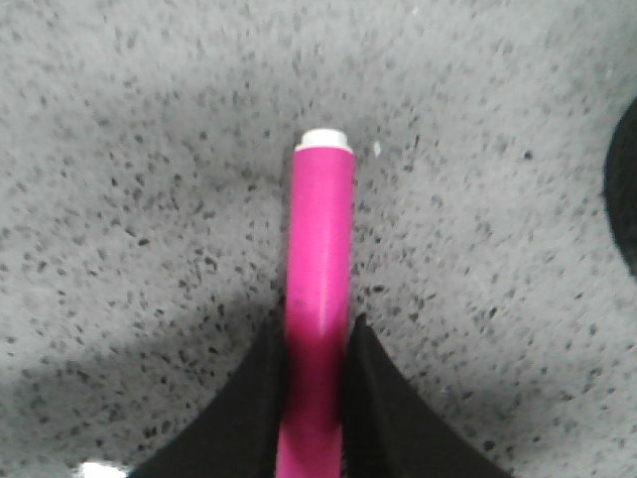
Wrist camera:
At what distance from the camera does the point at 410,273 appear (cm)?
14.3 cm.
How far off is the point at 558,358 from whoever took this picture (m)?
0.146 m.
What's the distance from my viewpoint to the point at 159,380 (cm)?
13.2 cm.
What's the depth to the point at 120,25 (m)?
0.138 m.
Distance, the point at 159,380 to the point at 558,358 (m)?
0.111 m.
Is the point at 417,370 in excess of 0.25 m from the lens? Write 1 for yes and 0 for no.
0
